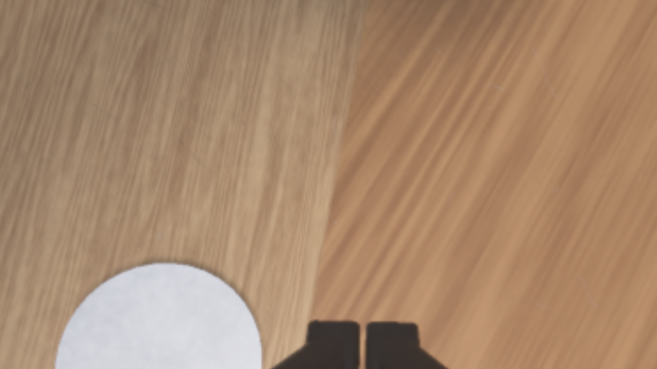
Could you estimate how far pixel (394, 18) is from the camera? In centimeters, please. 35.0 cm.
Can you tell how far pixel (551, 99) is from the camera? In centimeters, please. 35.4 cm.
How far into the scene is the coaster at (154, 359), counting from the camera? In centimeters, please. 31.0 cm.
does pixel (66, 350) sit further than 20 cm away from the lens Yes.
